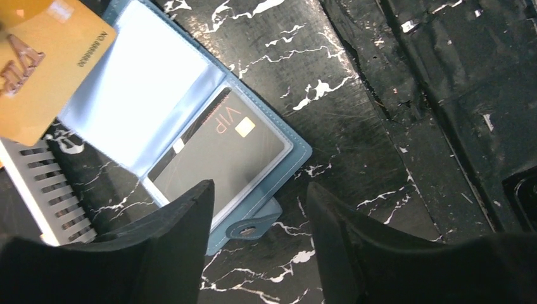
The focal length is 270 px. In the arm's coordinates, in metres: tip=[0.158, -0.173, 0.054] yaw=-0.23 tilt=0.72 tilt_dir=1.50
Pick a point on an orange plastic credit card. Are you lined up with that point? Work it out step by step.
Orange plastic credit card: pixel (56, 37)
Spot straight below the gripper: (265, 176)
Offset right in the picture ≈ -0.111 m
Offset up in the picture ≈ 0.081 m
Picture right, in the arm's axes = (cos(yaw), sin(yaw)) = (cos(-0.23), sin(-0.23)) = (0.974, -0.228)
Picture up, in the arm's axes = (-sin(yaw), cos(yaw)) = (0.228, 0.974)
Move = offset right × picture right + offset up × picture up = -0.111 × (0.974, -0.228) + 0.081 × (0.228, 0.974) = (-0.090, 0.104) m
Goal = tip + move = (0.158, -0.173) + (-0.090, 0.104) = (0.068, -0.069) m
Distance to move = √((-0.090)² + 0.104²) = 0.138 m
Lined up (within 0.02 m)? 0.138 ≥ 0.02, so no
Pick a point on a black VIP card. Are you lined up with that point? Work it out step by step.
Black VIP card: pixel (226, 149)
Spot straight below the gripper: (265, 176)
Offset right in the picture ≈ -0.024 m
Offset up in the picture ≈ 0.017 m
Picture right, in the arm's axes = (cos(yaw), sin(yaw)) = (cos(-0.23), sin(-0.23)) = (0.974, -0.228)
Picture up, in the arm's axes = (-sin(yaw), cos(yaw)) = (0.228, 0.974)
Move = offset right × picture right + offset up × picture up = -0.024 × (0.974, -0.228) + 0.017 × (0.228, 0.974) = (-0.019, 0.022) m
Goal = tip + move = (0.158, -0.173) + (-0.019, 0.022) = (0.139, -0.151) m
Distance to move = √((-0.019)² + 0.022²) = 0.029 m
Lined up (within 0.02 m)? 0.029 ≥ 0.02, so no
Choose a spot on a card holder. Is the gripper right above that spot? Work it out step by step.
Card holder: pixel (155, 112)
Spot straight below the gripper: (265, 176)
Offset right in the picture ≈ -0.073 m
Offset up in the picture ≈ 0.040 m
Picture right, in the arm's axes = (cos(yaw), sin(yaw)) = (cos(-0.23), sin(-0.23)) = (0.974, -0.228)
Picture up, in the arm's axes = (-sin(yaw), cos(yaw)) = (0.228, 0.974)
Move = offset right × picture right + offset up × picture up = -0.073 × (0.974, -0.228) + 0.040 × (0.228, 0.974) = (-0.062, 0.056) m
Goal = tip + move = (0.158, -0.173) + (-0.062, 0.056) = (0.096, -0.117) m
Distance to move = √((-0.062)² + 0.056²) = 0.084 m
Lined up (within 0.02 m)? 0.084 ≥ 0.02, so no
